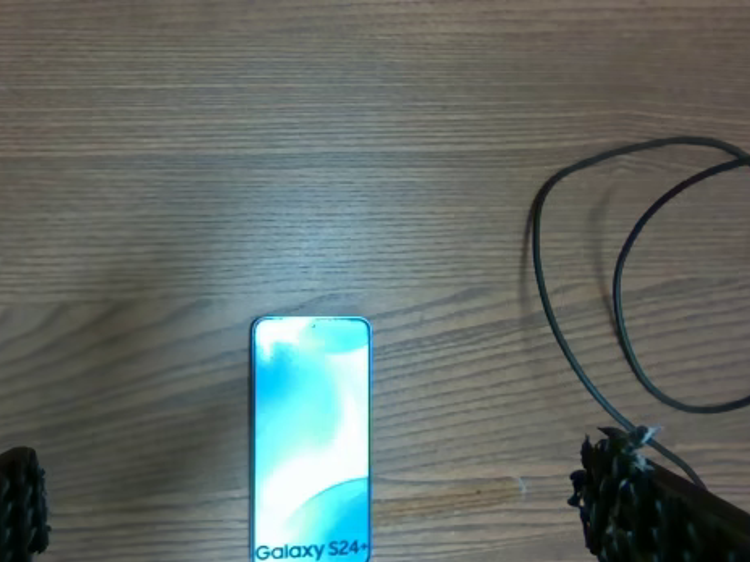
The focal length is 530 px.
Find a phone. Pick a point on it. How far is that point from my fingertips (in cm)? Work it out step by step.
Where the fingertips would meet: at (295, 478), depth ≈ 9.5 cm
Phone: at (311, 349), depth ≈ 32.9 cm
Forward = object depth − fingertip depth = 32.9 − 9.5 = 23.4 cm
Right of the fingertips ≈ 0.7 cm
Down from the fingertips ≈ 0.2 cm
Distance = √(forward² + right² + down²) = √(23.4² + 0.7² + 0.2²) = 23.4 cm
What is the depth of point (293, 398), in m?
0.33
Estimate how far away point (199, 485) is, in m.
0.32
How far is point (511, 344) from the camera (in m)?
0.36
